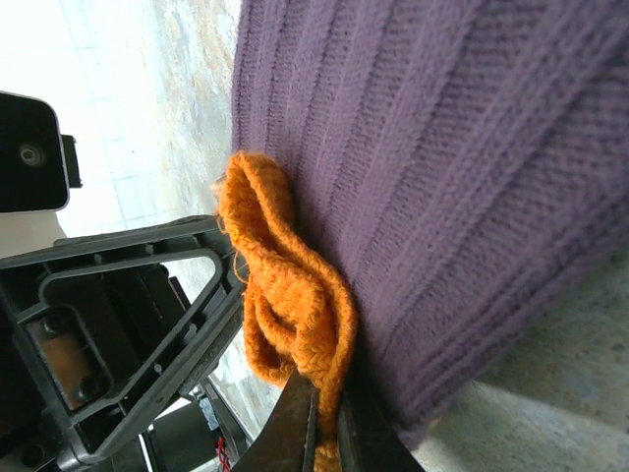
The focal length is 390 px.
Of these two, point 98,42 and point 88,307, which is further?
point 98,42

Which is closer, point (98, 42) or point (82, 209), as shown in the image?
point (98, 42)

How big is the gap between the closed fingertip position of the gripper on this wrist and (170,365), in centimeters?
4.3

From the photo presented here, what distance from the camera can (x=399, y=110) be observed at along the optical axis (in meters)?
0.07

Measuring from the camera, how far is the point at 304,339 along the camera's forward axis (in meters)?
0.08

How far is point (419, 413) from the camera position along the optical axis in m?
0.08

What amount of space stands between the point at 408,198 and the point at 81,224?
681 mm

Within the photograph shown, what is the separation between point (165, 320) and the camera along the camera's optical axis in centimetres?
13.7

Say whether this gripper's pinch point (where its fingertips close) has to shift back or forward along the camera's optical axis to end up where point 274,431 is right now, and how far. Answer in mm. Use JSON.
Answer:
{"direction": "back", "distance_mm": 35}

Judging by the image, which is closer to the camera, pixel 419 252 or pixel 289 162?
pixel 419 252

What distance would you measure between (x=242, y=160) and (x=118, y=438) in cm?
8.2

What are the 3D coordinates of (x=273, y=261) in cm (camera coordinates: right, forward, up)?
(-1.0, 8.5, -0.5)

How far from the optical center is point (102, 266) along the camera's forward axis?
0.11 meters

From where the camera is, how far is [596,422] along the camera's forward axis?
0.164 ft

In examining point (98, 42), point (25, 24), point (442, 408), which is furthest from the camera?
point (25, 24)

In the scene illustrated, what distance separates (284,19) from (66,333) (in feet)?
0.34

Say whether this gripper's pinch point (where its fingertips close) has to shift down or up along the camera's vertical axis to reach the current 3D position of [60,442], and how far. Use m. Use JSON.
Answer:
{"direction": "down", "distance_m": 0.022}

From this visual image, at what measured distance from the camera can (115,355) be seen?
114mm

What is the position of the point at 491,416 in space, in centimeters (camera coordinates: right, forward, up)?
(3.0, 6.6, -3.1)

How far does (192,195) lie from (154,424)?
0.28 m

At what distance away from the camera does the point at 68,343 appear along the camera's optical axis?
0.11m

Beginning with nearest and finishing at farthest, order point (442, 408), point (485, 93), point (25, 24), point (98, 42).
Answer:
point (485, 93), point (442, 408), point (98, 42), point (25, 24)

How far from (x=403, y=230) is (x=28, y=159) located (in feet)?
0.47

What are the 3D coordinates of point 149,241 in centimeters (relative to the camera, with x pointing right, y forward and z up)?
(-4.5, 10.3, -0.1)

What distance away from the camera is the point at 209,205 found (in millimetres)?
204

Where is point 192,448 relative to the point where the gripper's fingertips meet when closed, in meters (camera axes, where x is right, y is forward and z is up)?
(-0.127, 0.283, -0.176)
